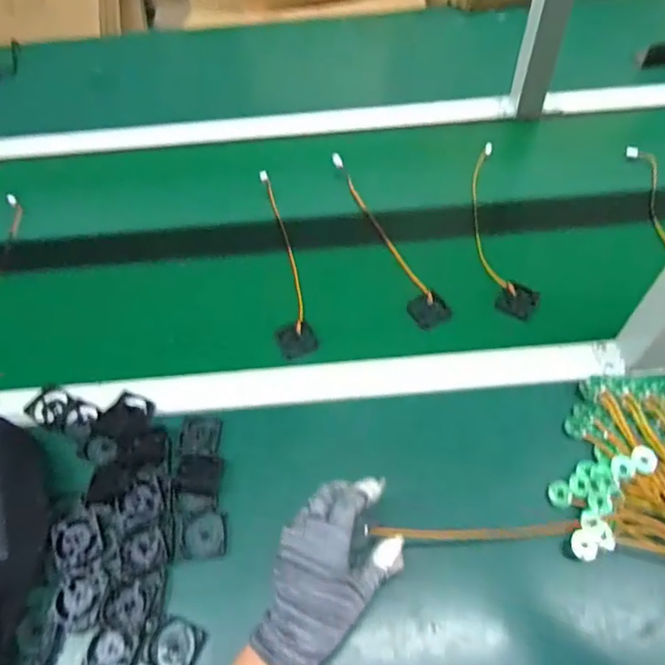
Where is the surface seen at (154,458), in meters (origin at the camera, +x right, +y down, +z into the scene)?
(-0.173, 0.123, 0.522)

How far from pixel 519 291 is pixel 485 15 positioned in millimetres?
631

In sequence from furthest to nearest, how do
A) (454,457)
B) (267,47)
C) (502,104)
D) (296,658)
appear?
1. (267,47)
2. (502,104)
3. (454,457)
4. (296,658)

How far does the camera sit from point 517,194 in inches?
33.27

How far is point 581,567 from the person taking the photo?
17.75 inches

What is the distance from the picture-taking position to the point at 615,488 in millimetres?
472

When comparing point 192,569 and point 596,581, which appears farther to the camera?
point 192,569

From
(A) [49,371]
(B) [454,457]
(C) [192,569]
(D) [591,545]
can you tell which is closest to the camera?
(D) [591,545]

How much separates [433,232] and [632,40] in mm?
444

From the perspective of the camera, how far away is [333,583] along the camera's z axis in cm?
39.6

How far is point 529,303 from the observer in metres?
0.612

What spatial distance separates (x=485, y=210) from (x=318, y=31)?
1.873 ft

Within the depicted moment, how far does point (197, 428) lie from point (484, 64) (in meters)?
0.869

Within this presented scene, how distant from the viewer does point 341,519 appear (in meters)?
0.406

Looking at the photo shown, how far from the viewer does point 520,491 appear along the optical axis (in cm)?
52.4

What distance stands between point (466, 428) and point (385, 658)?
0.229m

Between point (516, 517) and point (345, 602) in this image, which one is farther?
point (516, 517)

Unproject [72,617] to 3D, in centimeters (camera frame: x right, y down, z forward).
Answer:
(-21.4, 23.5, 44.2)

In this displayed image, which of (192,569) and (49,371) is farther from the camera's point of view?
(49,371)

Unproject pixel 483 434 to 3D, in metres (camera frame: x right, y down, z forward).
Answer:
(0.158, 0.107, 0.549)

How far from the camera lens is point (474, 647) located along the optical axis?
0.432 meters

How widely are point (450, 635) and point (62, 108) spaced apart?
1.105 metres

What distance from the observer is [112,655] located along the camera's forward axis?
0.439m
